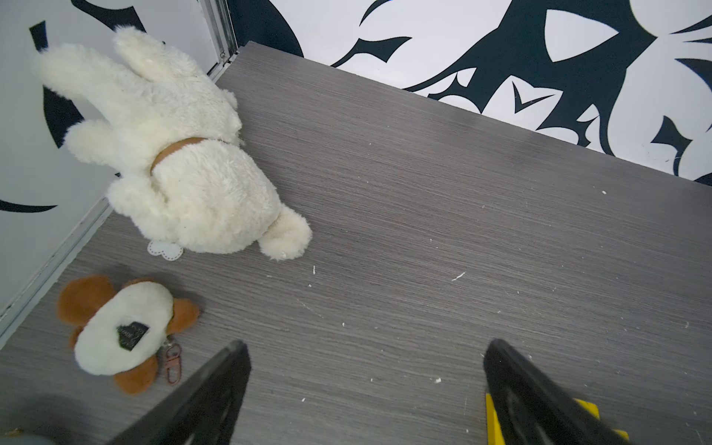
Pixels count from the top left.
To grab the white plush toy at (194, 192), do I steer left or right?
Left

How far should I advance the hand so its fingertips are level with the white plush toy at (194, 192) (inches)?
5.5 inches

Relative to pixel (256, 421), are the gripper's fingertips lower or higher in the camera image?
Higher

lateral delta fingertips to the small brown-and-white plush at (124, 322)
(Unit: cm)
Left 20.6 centimetres

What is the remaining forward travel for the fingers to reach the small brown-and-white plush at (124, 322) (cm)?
9.2 centimetres

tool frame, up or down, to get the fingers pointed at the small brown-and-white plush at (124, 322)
Down

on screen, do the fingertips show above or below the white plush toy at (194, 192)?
Below

